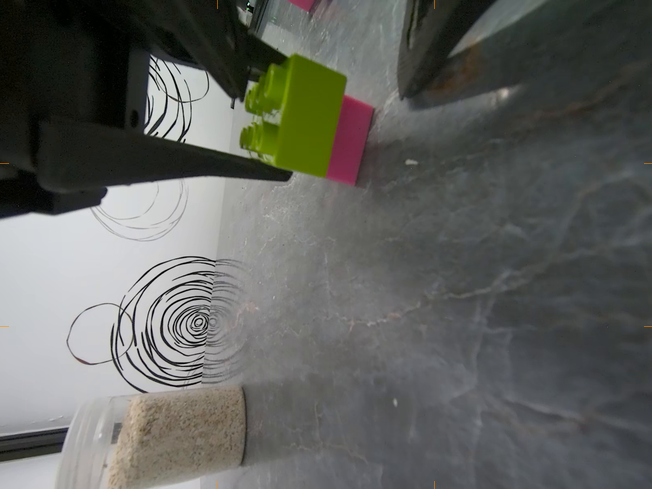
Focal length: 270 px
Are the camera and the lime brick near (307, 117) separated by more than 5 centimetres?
yep
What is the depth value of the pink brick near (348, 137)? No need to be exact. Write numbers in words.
eleven centimetres
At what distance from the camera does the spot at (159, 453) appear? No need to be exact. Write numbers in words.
twenty-one centimetres
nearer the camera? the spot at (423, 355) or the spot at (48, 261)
the spot at (423, 355)
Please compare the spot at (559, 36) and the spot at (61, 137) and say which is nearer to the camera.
the spot at (559, 36)
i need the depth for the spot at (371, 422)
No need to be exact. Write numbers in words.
nine centimetres
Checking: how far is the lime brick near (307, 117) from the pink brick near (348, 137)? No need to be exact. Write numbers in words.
three centimetres
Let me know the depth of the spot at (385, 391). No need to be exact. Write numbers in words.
nine centimetres
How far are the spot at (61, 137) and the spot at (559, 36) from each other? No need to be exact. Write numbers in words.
thirteen centimetres
